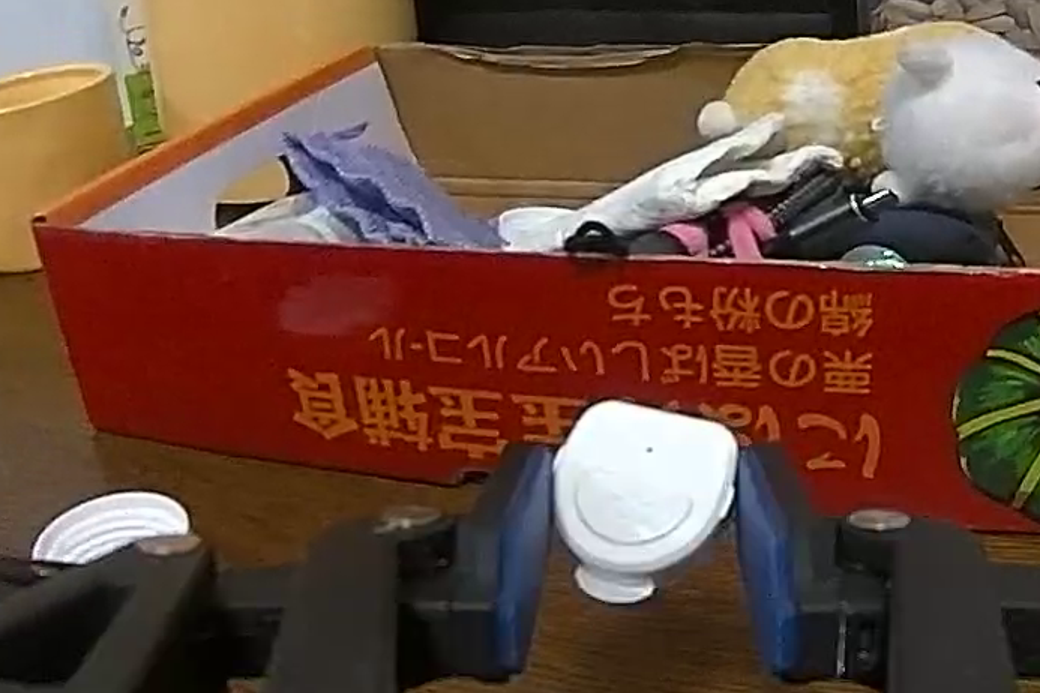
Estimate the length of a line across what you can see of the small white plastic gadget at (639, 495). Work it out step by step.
True size ≈ 2.8 cm
Edge pixels: (617, 604), (658, 410)
Apparent size = √((658 - 617)² + (604 - 410)²) = 198 px
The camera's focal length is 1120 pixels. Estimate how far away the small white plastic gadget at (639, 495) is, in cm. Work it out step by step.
Depth = focal length · true size / apparent size = 1120 · 2.8 / 198 = 15.8 cm
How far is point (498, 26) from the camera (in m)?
0.62
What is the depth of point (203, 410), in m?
0.30
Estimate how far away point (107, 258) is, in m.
0.29
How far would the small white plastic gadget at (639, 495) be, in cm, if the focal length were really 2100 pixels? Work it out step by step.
Depth = focal length · true size / apparent size = 2100 · 2.8 / 198 = 29.7 cm
